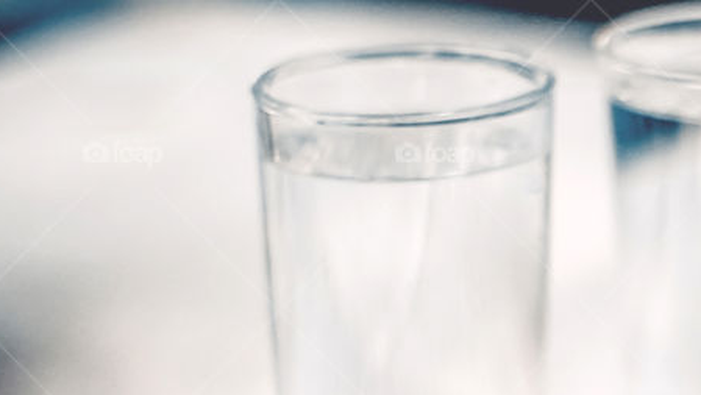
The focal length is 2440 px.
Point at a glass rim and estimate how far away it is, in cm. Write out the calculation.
Location: (402, 117)
Endpoints: (252, 89), (555, 80)
Size in the image = √((555 − 252)² + (89 − 80)²) = 303 px
Actual size ≈ 7.1 cm
Distance from the camera = focal length × actual size / size in the image = 2440 × 7.1 / 303 = 57.2 cm
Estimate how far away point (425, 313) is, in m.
0.58
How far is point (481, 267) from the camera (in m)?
0.58
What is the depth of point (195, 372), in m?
0.72
